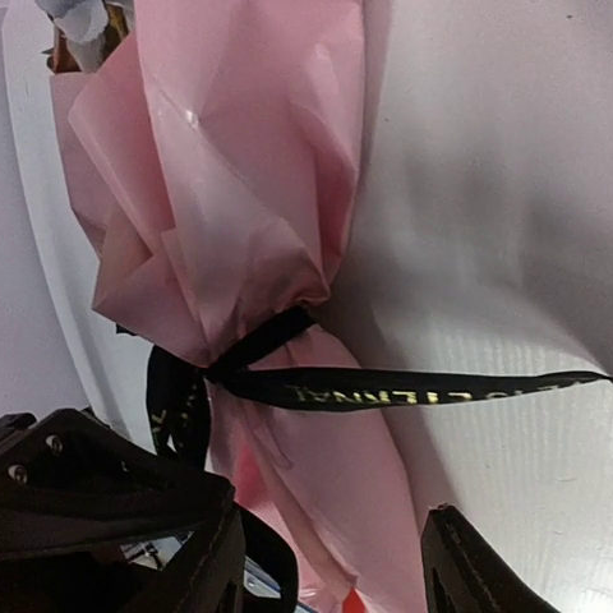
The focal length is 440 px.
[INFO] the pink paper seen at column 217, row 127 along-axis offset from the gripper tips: 4.9 centimetres
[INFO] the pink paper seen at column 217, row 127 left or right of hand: Left
